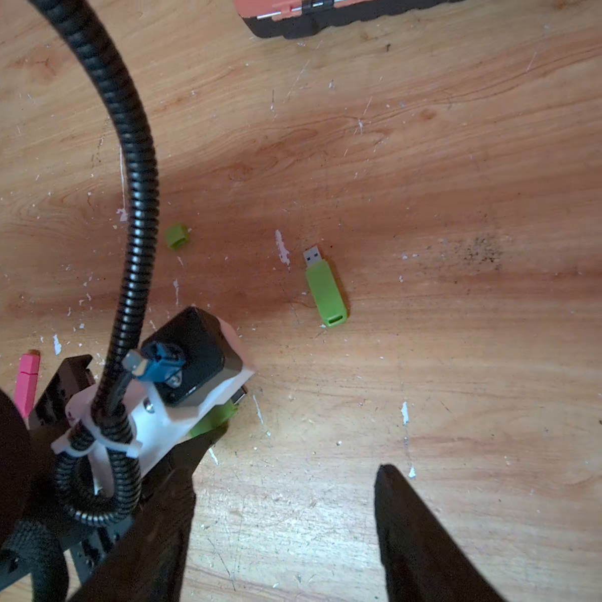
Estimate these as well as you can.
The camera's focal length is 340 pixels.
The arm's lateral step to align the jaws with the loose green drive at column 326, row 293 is 26 mm to the right.
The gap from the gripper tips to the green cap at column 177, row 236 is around 246 mm.
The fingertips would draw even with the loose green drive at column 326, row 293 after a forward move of 152 mm.
